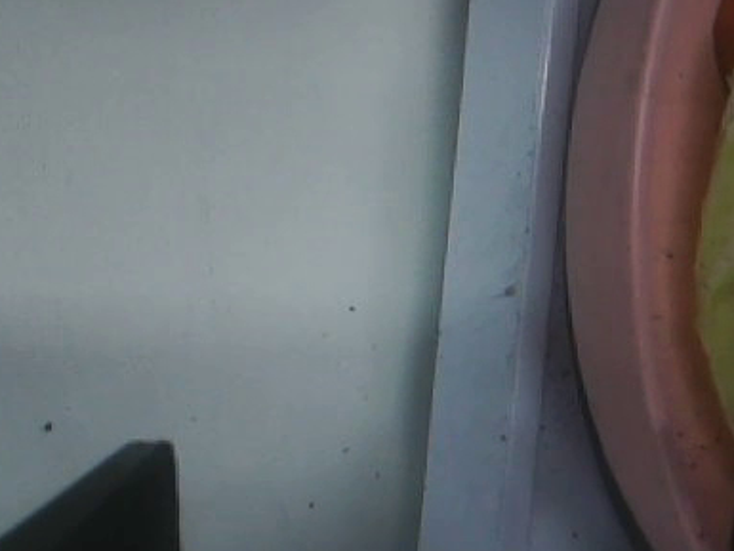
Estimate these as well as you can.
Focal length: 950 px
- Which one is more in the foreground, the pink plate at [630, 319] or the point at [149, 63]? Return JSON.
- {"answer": "pink plate at [630, 319]"}
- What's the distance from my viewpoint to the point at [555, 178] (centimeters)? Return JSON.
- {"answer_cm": 18.5}
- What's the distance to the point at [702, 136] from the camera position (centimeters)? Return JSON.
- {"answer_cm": 19.6}
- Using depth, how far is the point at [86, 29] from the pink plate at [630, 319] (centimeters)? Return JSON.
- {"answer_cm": 11.4}
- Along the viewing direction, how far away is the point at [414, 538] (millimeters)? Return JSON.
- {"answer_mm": 230}
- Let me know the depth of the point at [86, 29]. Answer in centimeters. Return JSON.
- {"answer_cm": 18.6}
